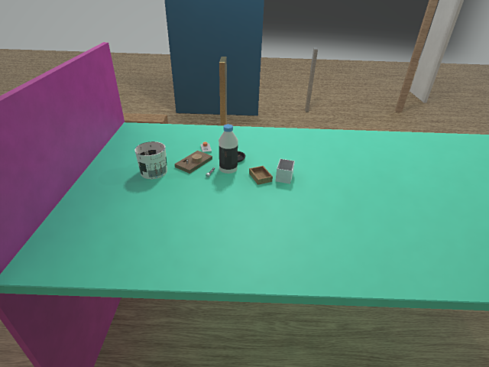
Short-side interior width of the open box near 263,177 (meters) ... 0.04
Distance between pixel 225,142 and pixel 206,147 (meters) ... 0.21
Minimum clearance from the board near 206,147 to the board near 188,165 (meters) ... 0.01
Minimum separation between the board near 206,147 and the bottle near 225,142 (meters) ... 0.10
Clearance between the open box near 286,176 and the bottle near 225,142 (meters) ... 0.14
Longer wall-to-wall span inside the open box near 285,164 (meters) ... 0.06
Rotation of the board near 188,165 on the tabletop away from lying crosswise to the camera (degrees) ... 56
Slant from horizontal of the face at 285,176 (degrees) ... 90
